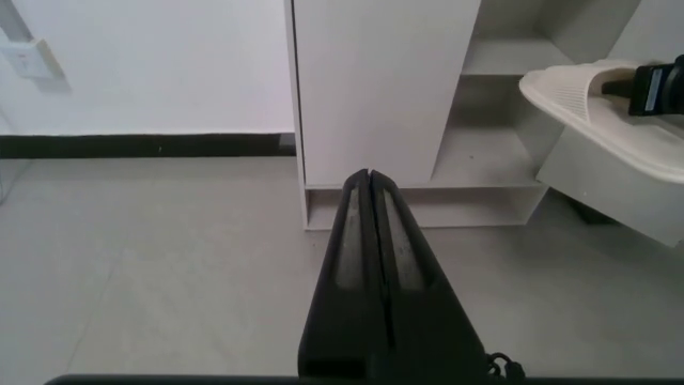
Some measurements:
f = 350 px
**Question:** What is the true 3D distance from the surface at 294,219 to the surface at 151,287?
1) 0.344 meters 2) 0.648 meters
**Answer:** 1)

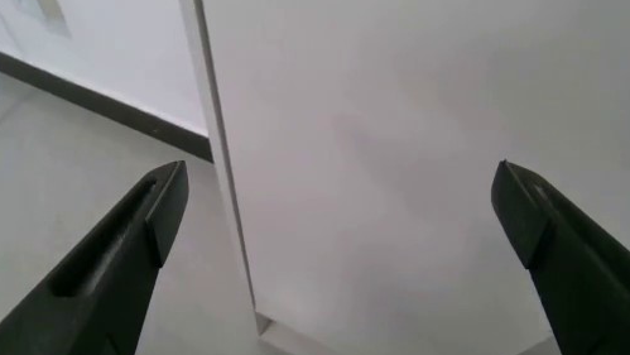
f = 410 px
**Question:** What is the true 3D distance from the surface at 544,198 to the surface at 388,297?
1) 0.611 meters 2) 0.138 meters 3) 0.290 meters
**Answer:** 3)

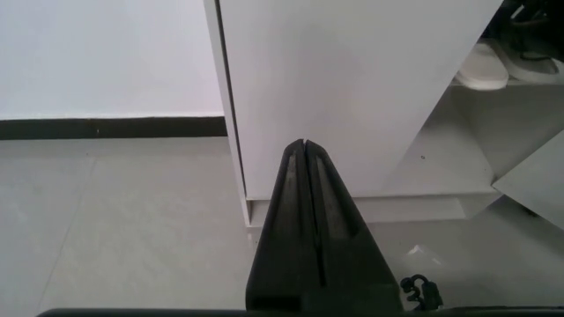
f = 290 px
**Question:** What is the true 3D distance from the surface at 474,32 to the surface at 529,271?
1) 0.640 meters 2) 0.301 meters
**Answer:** 1)

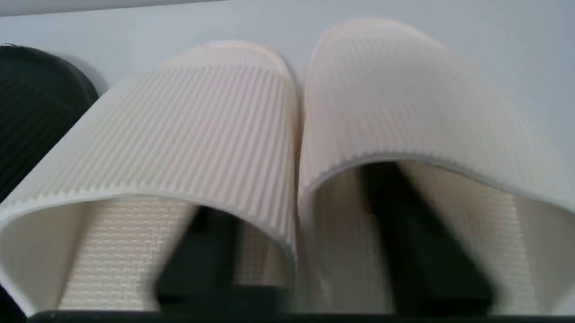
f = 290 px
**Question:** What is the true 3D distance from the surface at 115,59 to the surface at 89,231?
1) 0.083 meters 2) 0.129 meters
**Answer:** 2)

